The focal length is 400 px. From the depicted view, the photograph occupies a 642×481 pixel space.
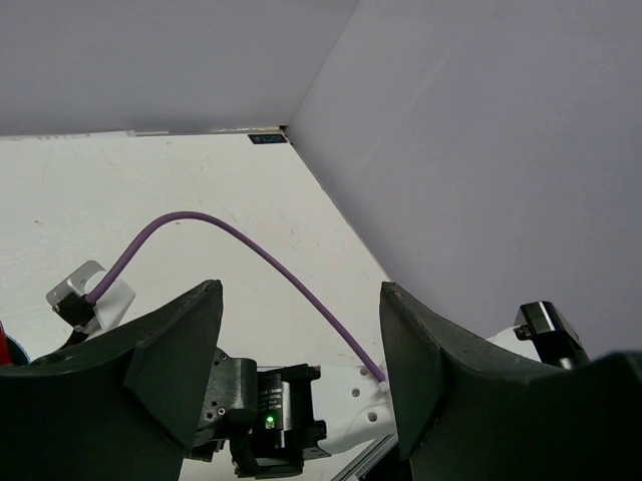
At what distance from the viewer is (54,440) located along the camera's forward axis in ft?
0.192

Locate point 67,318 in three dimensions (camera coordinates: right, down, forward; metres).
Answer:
(-0.170, 0.051, 0.269)

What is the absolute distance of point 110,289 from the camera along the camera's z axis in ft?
0.952

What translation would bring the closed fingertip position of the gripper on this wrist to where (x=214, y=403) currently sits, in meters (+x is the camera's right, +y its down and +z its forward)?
(-0.059, 0.087, 0.106)

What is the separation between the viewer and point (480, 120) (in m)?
0.722

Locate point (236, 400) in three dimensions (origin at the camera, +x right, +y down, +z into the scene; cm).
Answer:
(-5.0, 10.2, 25.6)

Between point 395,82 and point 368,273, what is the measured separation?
408mm

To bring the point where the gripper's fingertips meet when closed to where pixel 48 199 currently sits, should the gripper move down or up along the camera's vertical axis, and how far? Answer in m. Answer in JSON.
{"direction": "up", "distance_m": 0.086}

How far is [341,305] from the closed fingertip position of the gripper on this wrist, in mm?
630

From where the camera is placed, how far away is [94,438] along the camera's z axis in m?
0.066

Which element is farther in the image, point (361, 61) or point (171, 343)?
point (361, 61)

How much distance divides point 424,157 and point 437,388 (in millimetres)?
795

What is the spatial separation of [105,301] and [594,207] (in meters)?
0.702

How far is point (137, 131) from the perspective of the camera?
803mm

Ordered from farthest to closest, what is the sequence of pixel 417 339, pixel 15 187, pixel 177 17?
pixel 177 17, pixel 15 187, pixel 417 339

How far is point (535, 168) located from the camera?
0.677 meters

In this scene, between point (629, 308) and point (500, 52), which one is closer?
point (629, 308)

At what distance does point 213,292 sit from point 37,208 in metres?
0.595

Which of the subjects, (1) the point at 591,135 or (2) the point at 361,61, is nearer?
(1) the point at 591,135

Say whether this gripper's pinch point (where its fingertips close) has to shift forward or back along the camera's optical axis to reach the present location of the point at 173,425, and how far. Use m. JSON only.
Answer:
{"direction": "back", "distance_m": 0.050}

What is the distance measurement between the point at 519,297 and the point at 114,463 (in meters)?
0.797

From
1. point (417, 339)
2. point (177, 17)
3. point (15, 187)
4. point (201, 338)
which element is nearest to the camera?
point (417, 339)

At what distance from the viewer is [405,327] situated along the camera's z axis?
105 mm

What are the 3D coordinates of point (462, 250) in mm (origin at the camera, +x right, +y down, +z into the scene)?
(305, 11, 802)

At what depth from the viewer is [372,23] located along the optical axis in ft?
2.728

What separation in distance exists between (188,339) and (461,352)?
0.240ft

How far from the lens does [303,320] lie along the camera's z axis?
0.705 meters
